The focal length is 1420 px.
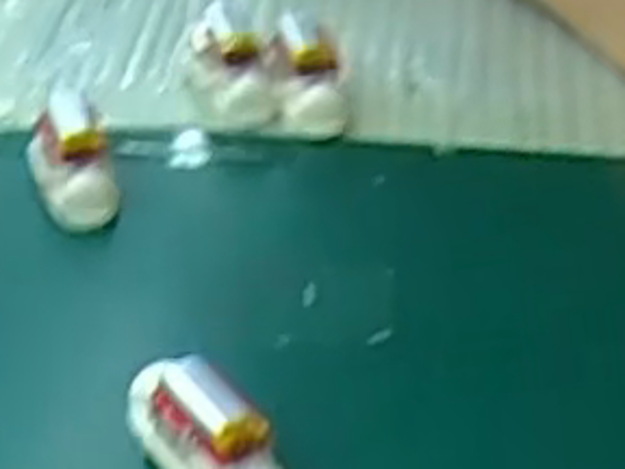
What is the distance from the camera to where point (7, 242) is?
0.467 m

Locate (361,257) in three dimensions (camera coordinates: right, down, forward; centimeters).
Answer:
(1.5, 0.7, 46.2)

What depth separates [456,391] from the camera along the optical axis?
411mm

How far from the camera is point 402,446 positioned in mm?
397

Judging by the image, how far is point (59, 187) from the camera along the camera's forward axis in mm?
468

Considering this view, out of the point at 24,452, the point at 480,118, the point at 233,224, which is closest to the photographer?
the point at 24,452

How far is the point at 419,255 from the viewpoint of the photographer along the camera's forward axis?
465mm

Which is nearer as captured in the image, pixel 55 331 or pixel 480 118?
pixel 55 331

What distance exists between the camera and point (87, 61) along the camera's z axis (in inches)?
21.70

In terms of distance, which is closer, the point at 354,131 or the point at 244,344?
the point at 244,344

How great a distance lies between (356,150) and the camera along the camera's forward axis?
50.4 cm

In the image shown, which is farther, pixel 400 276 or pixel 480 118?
pixel 480 118

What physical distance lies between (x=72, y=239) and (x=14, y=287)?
0.033 m

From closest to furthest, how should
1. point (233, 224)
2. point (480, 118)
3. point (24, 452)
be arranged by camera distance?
point (24, 452) → point (233, 224) → point (480, 118)

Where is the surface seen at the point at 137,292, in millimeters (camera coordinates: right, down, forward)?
(-54, 18, 437)

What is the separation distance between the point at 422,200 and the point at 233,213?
6.4cm

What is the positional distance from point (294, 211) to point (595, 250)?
97mm

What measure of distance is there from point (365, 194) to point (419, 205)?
0.75 inches

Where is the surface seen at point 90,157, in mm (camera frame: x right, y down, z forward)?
(-73, -26, 465)

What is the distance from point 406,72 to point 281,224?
98 millimetres

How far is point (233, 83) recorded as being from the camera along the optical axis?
20.23 inches

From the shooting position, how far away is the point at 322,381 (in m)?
0.410

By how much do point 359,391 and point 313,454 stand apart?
30 mm
